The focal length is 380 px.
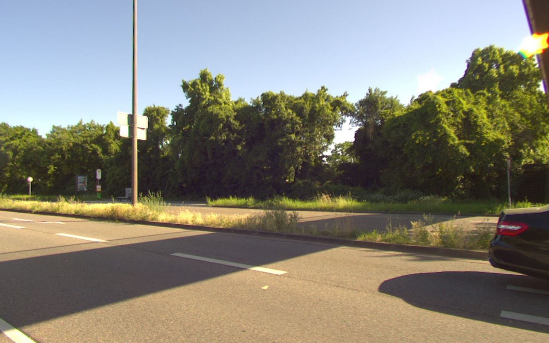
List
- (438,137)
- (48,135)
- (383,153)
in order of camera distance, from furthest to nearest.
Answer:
(48,135)
(383,153)
(438,137)

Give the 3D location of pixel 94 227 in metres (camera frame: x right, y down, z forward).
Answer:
(-6.33, 1.91, 12.77)

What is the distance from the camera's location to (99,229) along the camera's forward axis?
39.9 ft

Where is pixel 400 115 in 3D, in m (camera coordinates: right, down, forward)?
(9.48, -4.14, 29.21)

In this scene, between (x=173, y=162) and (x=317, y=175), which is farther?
(x=173, y=162)

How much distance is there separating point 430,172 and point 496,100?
41.7 feet

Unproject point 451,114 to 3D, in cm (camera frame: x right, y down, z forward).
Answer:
(1261, -394, 2796)

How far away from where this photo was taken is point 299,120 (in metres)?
32.5

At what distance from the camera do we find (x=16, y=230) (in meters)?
12.1

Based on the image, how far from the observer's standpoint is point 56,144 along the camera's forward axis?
173ft

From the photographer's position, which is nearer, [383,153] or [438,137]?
[438,137]

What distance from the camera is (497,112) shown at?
31801 millimetres

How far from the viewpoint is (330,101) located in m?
35.7

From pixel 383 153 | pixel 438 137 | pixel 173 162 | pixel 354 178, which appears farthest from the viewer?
pixel 173 162

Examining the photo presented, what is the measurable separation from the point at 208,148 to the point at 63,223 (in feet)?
73.8

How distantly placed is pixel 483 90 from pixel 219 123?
28.4m

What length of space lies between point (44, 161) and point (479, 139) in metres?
53.2

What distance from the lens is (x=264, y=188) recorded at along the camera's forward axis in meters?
35.7

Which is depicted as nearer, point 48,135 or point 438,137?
point 438,137

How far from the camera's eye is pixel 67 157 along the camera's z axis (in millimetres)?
54553

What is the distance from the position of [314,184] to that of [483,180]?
13160mm

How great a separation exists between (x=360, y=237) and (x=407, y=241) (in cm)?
108

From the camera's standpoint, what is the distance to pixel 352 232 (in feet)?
32.0
